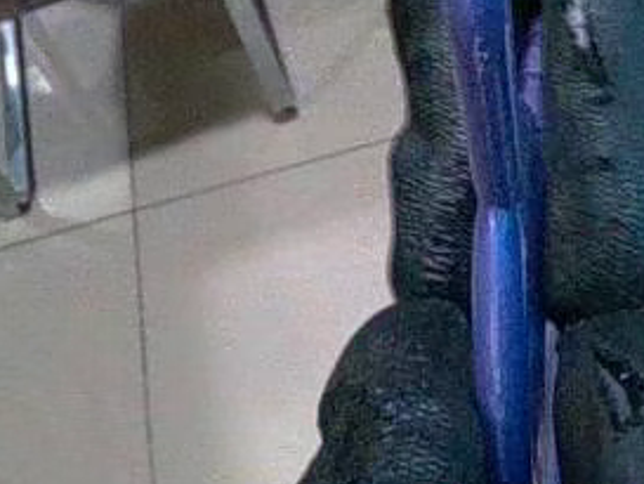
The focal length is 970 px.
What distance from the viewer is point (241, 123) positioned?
124.0 cm

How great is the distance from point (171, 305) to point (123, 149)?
0.254m

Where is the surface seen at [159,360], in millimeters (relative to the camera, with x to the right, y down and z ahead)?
(-176, 132, 1079)

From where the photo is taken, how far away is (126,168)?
124.5cm

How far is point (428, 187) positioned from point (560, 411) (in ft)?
0.111

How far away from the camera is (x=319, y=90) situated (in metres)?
1.241

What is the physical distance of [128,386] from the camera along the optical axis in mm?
1071

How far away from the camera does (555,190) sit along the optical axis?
9.5cm

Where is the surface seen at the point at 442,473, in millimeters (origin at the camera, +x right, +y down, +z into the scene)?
(8, 16, 65)

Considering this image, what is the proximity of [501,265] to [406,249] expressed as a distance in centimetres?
2.0

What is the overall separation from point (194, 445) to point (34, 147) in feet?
1.645

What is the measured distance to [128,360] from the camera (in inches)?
42.89

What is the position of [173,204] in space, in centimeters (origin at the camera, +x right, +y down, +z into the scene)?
(-17.6, -4.3, 119.5)

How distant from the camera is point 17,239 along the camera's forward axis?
1223 millimetres

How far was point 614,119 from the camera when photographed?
0.098m

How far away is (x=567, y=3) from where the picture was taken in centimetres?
10.6
